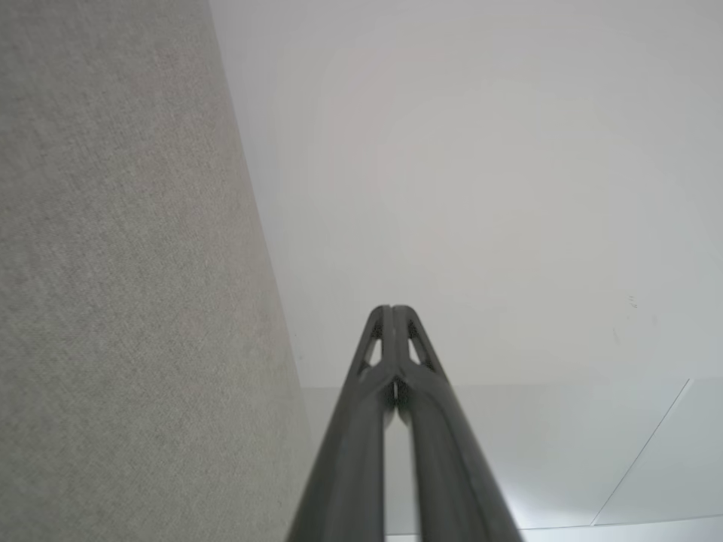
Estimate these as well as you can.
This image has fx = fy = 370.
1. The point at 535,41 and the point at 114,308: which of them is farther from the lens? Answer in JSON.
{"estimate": "point at 535,41"}
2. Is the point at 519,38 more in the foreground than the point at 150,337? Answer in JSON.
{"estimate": false}
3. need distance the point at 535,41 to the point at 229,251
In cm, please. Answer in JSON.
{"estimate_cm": 42.2}
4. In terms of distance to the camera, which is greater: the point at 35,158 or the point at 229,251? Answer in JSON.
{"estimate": "point at 229,251"}
